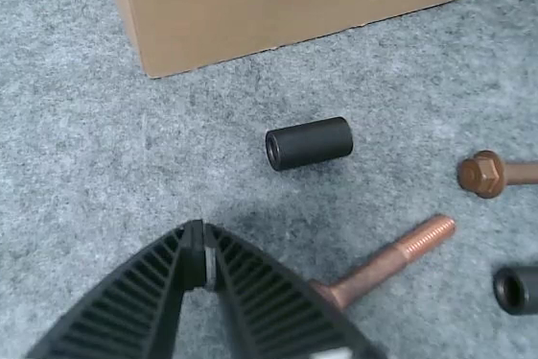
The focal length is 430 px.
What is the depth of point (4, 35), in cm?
21.9
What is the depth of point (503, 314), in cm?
17.0
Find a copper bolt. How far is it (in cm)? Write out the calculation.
Position in the image: (484, 175)
Endpoints: (498, 156), (498, 194)
Size in the image = 194 - 156 = 38 px
Real size: about 1.5 cm
Distance = focal length * real size / size in the image = 430 * 1.5 / 38 = 17.0 cm
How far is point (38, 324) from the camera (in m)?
0.161
